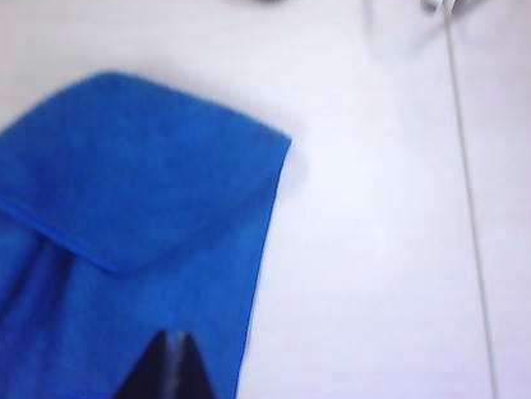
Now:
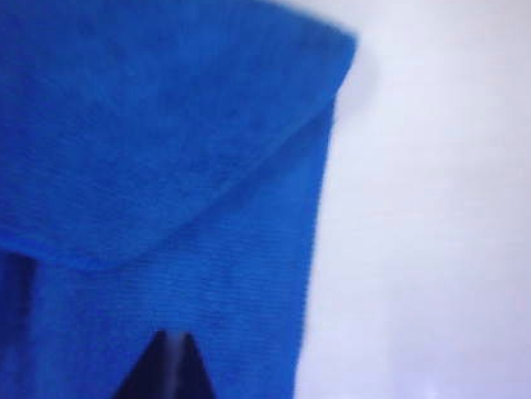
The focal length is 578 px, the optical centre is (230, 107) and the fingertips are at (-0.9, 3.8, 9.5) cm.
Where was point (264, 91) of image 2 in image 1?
[231, 164]
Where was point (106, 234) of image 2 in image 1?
[123, 244]
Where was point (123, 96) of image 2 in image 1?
[142, 157]
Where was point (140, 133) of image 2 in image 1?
[151, 181]
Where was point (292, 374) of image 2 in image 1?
[238, 371]
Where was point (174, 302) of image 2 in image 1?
[160, 308]
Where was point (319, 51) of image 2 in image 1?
[267, 143]
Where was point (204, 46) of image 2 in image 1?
[196, 133]
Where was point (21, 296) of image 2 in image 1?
[57, 290]
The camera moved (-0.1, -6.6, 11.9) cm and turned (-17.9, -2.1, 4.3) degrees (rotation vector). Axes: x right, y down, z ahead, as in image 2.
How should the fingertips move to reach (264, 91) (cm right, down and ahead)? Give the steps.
In image 1: (231, 164)
Lens distortion: small
With the camera's turn undone = (231, 164) rotated by (17.9, 2.1, -4.3) degrees = (250, -20)
Parallax in y = -20 − 91 = -111 px
Pixels from centre = -20 − 107 = -127 px
Depth = (focal length × move down − pixels from centre × move ahead) ÷ parallax = (578 × (-6.6) − (-127) × 11.9) ÷ (-111) = (-3814.8 − (-1511.3)) ÷ (-111) = -2303.5 ÷ (-111) = 20.8 cm
Right of the camera = (x − centre x) × depth ÷ focal length = (264 − 230) × 20.8 ÷ 578 = 1.2 cm
Down from the camera = (y − centre y) × depth ÷ focal length = (91 − 107) × 20.8 ÷ 578 = -0.6 cm
From the fingertips = (right, down, depth) − fingertips = (1.2, -0.6, 20.8) − (-0.9, 3.8, 9.5) = (2.1, -4.4, 11.3) cm
Between the fingers? no
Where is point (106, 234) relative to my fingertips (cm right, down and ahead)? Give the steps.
In image 1: (123, 244)
Lens distortion: small
With the camera's turn undone = (123, 244) rotated by (17.9, 2.1, -4.3) degrees = (151, 67)
Parallax in y = 67 − 234 = -167 px
Pixels from centre = 67 − 107 = -40 px
Depth = (focal length × move down − pixels from centre × move ahead) ÷ parallax = (578 × (-6.6) − (-40) × 11.9) ÷ (-167) = (-3814.8 − (-476)) ÷ (-167) = -3338.8 ÷ (-167) = 20.0 cm
Right of the camera = (x − centre x) × depth ÷ focal length = (106 − 230) × 20.0 ÷ 578 = -4.3 cm
Down from the camera = (y − centre y) × depth ÷ focal length = (234 − 107) × 20.0 ÷ 578 = 4.4 cm
From the fingertips = (right, down, depth) − fingertips = (-4.3, 4.4, 20.0) − (-0.9, 3.8, 9.5) = (-3.4, 0.6, 10.5) cm
Between the fingers? no
